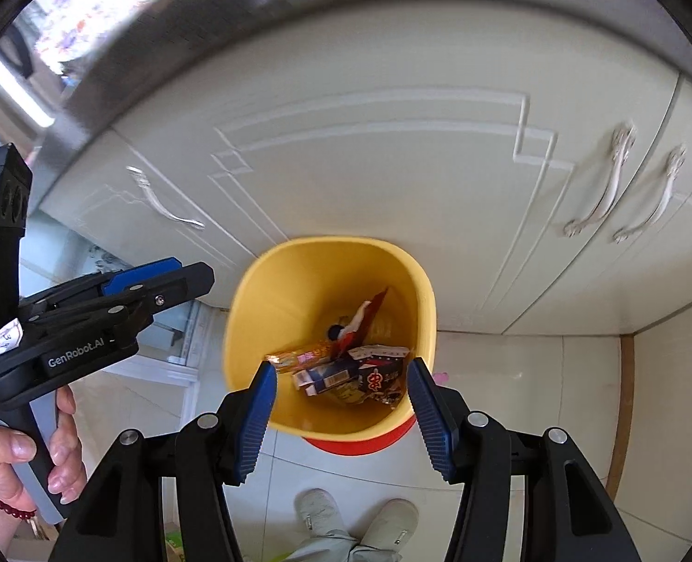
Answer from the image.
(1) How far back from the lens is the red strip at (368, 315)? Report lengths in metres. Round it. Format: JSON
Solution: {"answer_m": 0.37}
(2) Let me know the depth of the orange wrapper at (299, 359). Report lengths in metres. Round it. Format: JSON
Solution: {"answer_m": 0.38}
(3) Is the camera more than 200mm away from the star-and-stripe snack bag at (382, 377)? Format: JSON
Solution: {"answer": true}
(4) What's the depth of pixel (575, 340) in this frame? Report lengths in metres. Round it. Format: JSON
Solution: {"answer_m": 0.57}
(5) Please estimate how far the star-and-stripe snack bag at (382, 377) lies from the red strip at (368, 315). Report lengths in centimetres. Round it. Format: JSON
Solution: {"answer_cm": 10}
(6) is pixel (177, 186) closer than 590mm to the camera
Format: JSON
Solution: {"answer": true}
